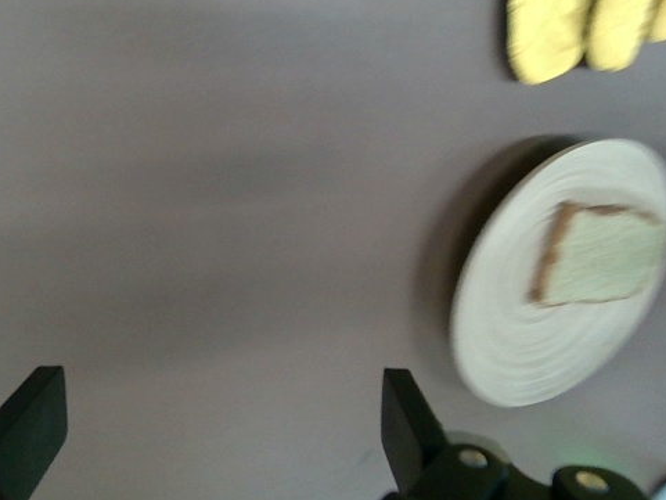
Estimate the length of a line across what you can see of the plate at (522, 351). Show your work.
Physical size: about 31.3 cm
Edges: (480, 397), (647, 147)
Size in pixels = sqrt((647 - 480)^2 + (397 - 147)^2) = 301 px
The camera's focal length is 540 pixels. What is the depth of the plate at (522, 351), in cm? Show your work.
Distance = focal length * physical size / size in pixels = 540 * 31.3 / 301 = 56.2 cm
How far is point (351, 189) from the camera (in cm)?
45.8
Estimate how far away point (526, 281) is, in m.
0.565
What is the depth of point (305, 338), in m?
0.489
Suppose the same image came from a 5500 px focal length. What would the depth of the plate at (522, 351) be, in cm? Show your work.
Distance = focal length * physical size / size in pixels = 5500 * 31.3 / 301 = 571.9 cm
